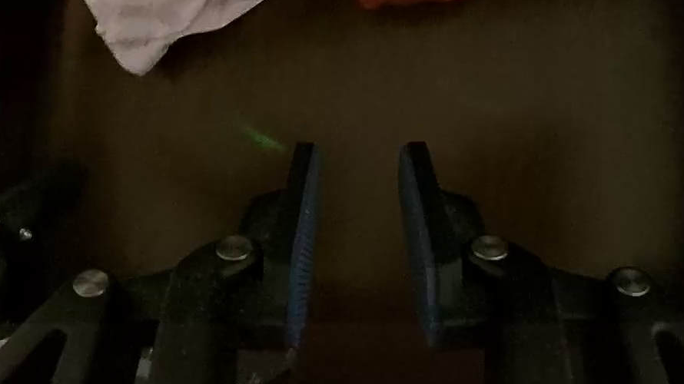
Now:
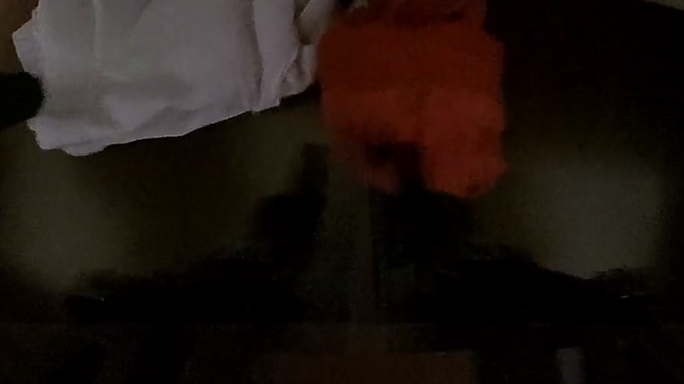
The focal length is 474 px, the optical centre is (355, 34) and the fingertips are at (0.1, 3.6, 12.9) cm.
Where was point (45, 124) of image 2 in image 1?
[121, 47]
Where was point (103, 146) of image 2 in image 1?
[167, 46]
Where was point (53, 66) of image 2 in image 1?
[119, 6]
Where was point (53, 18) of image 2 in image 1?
out of view
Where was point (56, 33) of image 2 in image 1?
out of view
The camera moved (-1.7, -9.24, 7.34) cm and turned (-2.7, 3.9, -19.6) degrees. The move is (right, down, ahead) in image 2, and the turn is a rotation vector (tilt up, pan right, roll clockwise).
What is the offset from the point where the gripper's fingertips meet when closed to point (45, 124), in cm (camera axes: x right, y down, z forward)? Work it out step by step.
Same point in image 1: (121, 47)
Lens distortion: too large to triangulate
Estimated depth ≈ 15.1 cm
Right of the camera ≈ -11.9 cm
Down from the camera ≈ 3.5 cm
Offset = (right, down, depth) − fingertips = (-11.9, 3.5, 15.1) − (0.1, 3.6, 12.9) = (-12.0, -0.1, 2.2) cm
Would the fingertips close on that exact spot? no
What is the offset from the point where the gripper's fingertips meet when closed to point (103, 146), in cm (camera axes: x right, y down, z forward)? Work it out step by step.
Same point in image 1: (167, 46)
Lens distortion: too large to triangulate
Estimated depth ≈ 15.3 cm
Right of the camera ≈ -9.3 cm
Down from the camera ≈ 4.1 cm
Offset = (right, down, depth) − fingertips = (-9.3, 4.1, 15.3) − (0.1, 3.6, 12.9) = (-9.4, 0.5, 2.4) cm
Would the fingertips close on that exact spot? no
